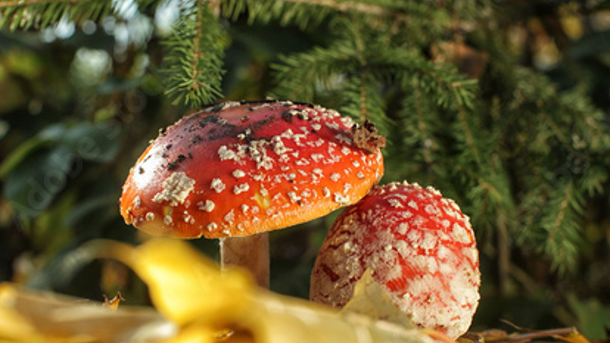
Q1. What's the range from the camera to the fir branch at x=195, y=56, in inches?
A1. 16.7 inches

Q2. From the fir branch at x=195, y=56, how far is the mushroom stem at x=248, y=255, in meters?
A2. 0.110 meters

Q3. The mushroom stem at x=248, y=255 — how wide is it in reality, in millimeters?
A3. 22 millimeters

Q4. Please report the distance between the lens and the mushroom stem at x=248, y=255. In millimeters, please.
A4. 426 millimeters

